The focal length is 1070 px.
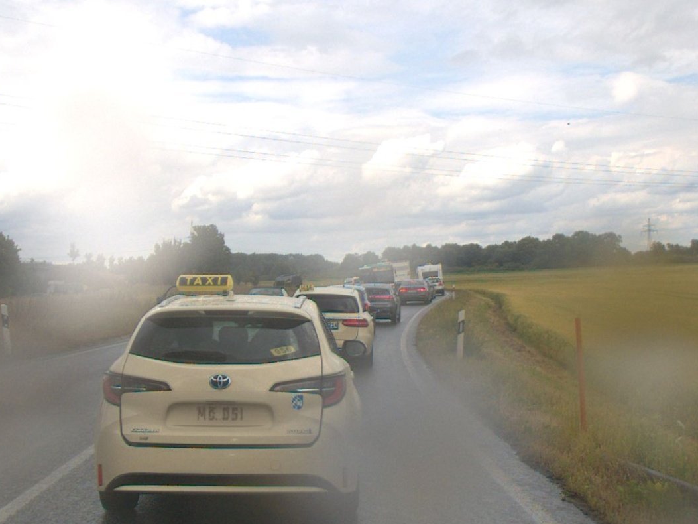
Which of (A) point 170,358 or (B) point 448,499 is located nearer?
(A) point 170,358

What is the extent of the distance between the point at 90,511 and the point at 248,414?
1.18 metres

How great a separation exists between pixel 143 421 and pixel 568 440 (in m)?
5.19

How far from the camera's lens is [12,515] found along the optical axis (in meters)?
7.07

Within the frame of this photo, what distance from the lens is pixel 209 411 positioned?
6277 millimetres

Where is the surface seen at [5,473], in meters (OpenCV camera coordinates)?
(-2.80, 1.64, 8.59)

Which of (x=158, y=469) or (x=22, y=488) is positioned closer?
(x=158, y=469)

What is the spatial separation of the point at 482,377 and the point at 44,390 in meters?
7.03

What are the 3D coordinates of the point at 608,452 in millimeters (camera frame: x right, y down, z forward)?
(2219, 1556, 9205)

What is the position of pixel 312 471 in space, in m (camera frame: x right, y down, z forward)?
(-0.21, 1.17, 6.24)

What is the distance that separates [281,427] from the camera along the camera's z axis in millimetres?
6259

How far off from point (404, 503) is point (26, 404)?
762 cm

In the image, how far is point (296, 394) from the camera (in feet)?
20.7

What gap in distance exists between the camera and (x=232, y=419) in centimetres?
627

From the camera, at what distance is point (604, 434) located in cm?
1036

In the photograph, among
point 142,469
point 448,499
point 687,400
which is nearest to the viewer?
point 142,469

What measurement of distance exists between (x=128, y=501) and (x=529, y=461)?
174 inches

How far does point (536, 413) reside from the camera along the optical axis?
1248 cm

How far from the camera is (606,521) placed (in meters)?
7.21

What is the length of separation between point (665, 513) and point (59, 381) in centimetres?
1195

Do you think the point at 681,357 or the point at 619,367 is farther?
the point at 681,357

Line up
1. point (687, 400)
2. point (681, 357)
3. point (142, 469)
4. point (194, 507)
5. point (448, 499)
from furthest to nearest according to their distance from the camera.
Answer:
point (681, 357)
point (687, 400)
point (448, 499)
point (194, 507)
point (142, 469)

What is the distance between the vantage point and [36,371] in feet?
61.5
